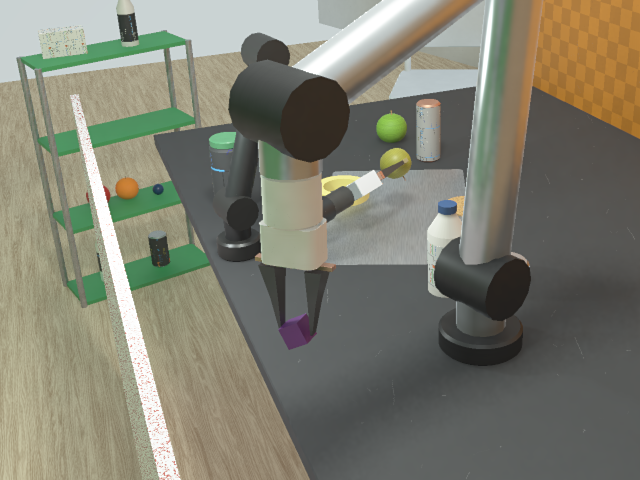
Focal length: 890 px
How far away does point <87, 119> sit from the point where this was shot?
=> 4.97 m.
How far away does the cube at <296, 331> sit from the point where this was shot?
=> 1.07 m.
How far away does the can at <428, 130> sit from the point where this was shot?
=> 1.96 m.
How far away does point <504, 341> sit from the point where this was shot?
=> 1.27 m.
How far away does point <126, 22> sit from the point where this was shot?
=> 2.86 m.
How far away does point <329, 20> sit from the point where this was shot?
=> 6.73 m.
